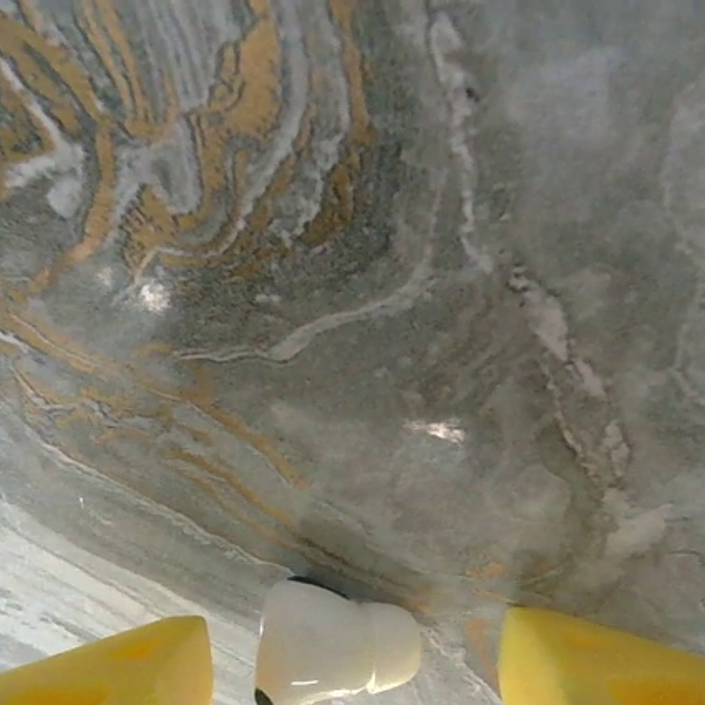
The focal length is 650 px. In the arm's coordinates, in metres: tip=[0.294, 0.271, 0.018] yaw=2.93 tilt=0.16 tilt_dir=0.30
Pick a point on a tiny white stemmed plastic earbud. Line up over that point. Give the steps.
Tiny white stemmed plastic earbud: pixel (330, 646)
Spot straight below the gripper: (356, 643)
Error right in the picture ≈ -0.003 m
Error up in the picture ≈ 0.008 m
Picture right, in the arm's axes = (cos(yaw), sin(yaw)) = (cos(2.93), sin(2.93)) = (-0.978, 0.210)
Picture up, in the arm's axes = (-sin(yaw), cos(yaw)) = (-0.210, -0.978)
Move = error right × picture right + error up × picture up = -0.003 × (-0.978, 0.210) + 0.008 × (-0.210, -0.978) = (0.001, -0.008) m
Target = tip + move = (0.294, 0.271) + (0.001, -0.008) = (0.295, 0.263) m
Length of the move = √(0.001² + (-0.008)²) = 0.008 m
Already lined up (within 0.02 m)? 0.008 < 0.02, so yes
